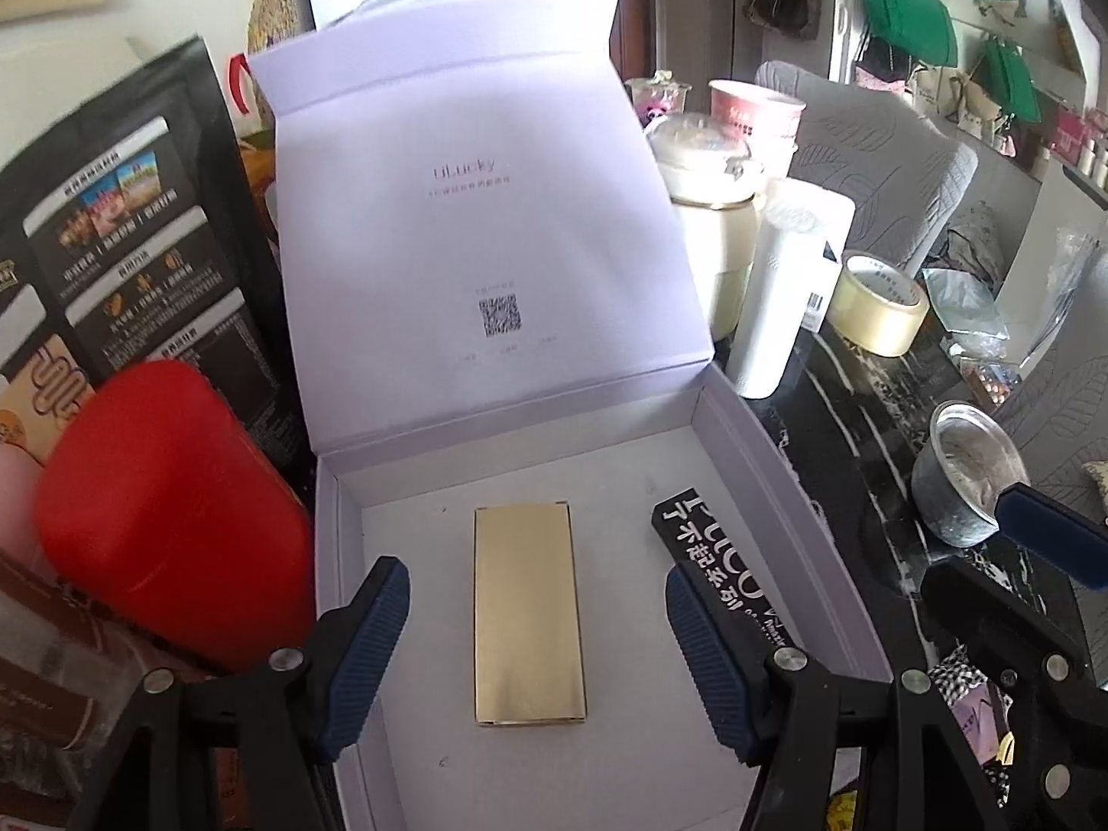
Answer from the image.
Would swinging the camera left bring the red canister closer to the middle of the image?
Yes
For someone looking through this camera's viewfinder, is the red canister on their right or left?
Left
